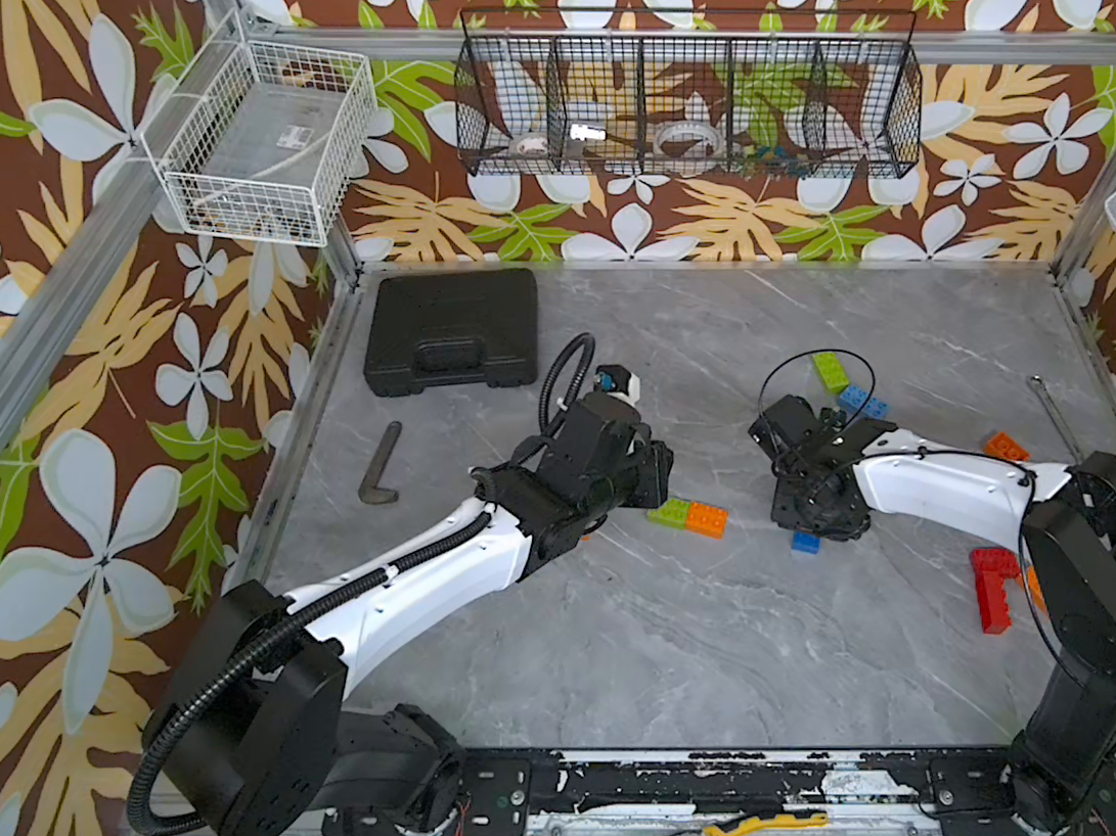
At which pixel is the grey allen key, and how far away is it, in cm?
(370, 489), 97.2 cm
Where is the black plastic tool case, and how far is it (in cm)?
(477, 331), 107.1 cm
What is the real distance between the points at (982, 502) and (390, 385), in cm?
79.0
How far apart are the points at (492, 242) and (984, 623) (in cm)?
90.5
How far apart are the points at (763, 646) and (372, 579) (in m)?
0.518
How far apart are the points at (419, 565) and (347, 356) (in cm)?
69.9
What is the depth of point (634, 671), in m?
0.841
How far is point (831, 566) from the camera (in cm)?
91.8
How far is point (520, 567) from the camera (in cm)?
59.4
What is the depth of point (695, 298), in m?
1.192
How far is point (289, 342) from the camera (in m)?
1.098
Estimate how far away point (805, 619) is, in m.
0.878
